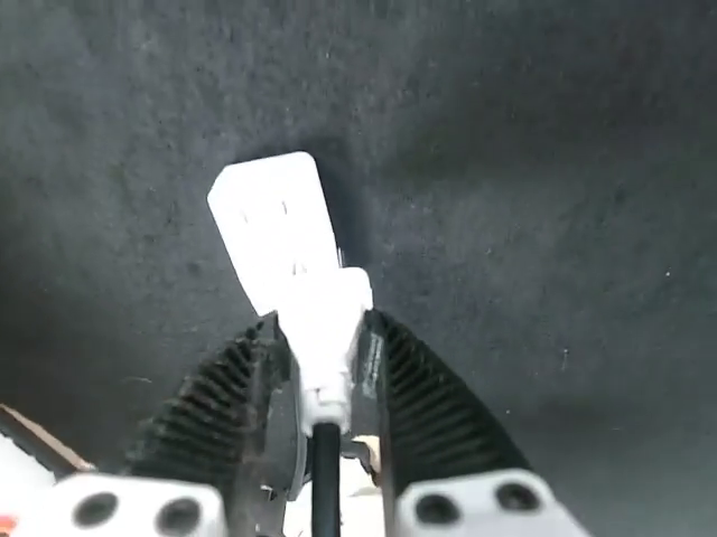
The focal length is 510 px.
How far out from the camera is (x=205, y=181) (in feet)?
0.523

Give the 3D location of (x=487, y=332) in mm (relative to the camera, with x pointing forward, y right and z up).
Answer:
(192, 51, -26)

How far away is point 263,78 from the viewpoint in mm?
140

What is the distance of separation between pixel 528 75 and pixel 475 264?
0.063 meters

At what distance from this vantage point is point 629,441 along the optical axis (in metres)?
0.228

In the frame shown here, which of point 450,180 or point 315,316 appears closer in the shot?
point 315,316

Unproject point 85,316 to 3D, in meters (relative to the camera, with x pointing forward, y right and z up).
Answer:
(0.195, -0.101, -0.020)

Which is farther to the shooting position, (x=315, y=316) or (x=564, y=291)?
(x=564, y=291)

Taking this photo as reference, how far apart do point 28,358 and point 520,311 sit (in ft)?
0.645

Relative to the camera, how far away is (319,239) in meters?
0.150

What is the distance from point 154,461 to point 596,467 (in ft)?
0.735

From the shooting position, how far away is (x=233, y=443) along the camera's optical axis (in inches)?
3.52

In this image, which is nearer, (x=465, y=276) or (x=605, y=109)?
(x=605, y=109)

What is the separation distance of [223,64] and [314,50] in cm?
2.5

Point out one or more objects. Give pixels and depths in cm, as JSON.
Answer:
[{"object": "white plug", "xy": [292, 239], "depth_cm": 15.0}, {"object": "black counter", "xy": [539, 168], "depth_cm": 15.2}]

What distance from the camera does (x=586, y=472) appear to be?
24.3cm

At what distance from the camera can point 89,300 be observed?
190mm

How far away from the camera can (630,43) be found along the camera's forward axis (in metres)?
0.131
